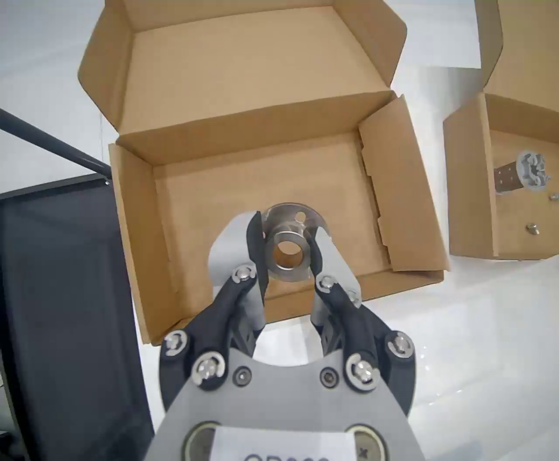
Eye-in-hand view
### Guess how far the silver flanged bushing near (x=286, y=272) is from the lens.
5.2 in

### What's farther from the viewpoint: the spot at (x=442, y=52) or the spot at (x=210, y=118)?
the spot at (x=442, y=52)

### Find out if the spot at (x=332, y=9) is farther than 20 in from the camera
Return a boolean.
false

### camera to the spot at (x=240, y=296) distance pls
3.6 in

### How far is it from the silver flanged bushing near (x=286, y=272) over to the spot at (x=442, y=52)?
26.1 in

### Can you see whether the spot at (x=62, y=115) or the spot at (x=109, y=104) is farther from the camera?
the spot at (x=62, y=115)

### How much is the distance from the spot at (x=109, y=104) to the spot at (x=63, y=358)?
24.5 in

